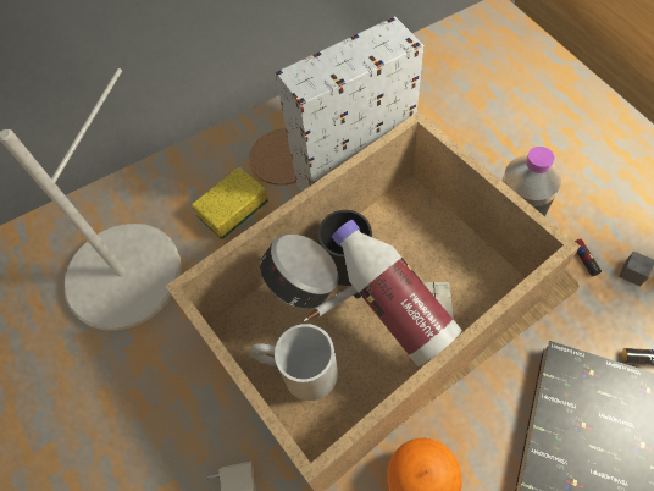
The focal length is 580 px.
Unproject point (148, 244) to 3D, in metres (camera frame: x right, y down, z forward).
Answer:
(-0.244, -0.001, 0.800)

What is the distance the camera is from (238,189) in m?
0.811

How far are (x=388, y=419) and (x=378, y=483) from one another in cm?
10.4

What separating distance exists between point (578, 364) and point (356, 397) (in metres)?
0.258

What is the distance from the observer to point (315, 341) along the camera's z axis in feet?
2.272

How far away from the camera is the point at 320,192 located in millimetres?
700

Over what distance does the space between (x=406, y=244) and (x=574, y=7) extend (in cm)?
53.3

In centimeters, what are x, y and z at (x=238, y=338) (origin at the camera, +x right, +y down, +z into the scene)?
(-11.1, 11.7, 73.7)

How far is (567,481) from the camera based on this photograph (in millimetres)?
611

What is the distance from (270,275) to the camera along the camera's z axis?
618 millimetres

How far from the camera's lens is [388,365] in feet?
2.323

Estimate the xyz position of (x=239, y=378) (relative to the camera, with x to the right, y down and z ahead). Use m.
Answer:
(-0.088, 0.133, 0.593)

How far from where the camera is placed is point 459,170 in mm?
725

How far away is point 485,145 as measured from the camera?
2.824ft

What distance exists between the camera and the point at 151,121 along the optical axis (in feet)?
5.794

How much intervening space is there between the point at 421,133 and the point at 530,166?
0.144 meters
